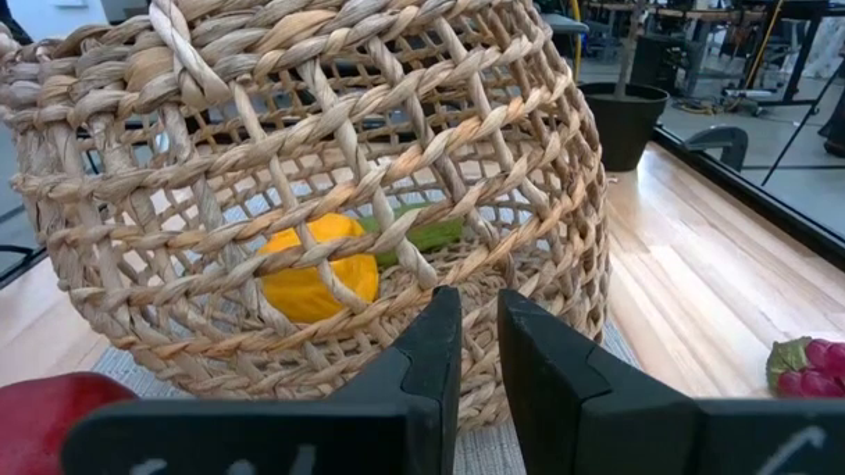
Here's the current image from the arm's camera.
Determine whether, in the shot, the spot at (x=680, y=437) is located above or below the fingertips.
Below.
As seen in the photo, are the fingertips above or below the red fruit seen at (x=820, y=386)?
Above.
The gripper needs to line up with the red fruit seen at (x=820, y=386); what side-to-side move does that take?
Right 20.1 centimetres.
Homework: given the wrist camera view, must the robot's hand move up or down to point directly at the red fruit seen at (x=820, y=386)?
Down.
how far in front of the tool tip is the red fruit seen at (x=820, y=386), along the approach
About 10.6 centimetres.
